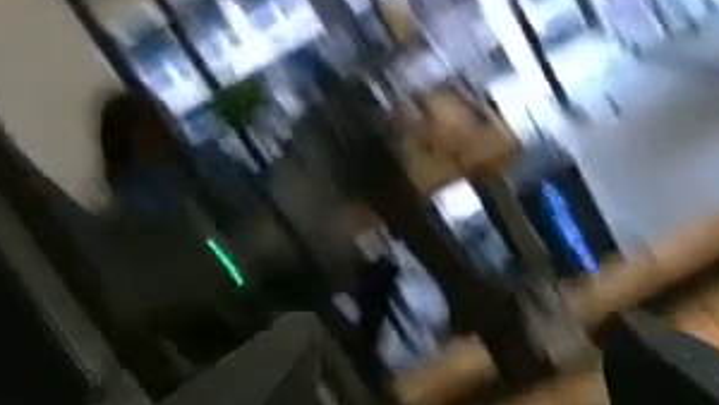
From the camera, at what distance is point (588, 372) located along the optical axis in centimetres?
88.5

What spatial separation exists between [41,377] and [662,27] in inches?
152.82

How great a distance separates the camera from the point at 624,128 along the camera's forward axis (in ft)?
13.190

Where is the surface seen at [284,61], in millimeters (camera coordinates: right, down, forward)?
(-425, -812, 4525)

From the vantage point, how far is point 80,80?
4469 millimetres

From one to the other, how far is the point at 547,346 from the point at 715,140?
2.773 m

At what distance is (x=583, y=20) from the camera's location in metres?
4.552

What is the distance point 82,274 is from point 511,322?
1.543 ft

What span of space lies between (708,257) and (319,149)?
0.537m

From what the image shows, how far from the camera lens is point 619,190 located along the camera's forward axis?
11.203 feet

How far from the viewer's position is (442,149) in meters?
2.035

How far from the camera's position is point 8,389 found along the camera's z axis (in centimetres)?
354.8

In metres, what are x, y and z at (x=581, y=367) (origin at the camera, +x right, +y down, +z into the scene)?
(0.261, 0.194, 0.893)

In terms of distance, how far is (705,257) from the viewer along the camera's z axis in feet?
3.081

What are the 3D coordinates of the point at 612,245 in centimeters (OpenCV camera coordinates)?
(86.2, 14.6, 259.3)

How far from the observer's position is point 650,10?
4.534m
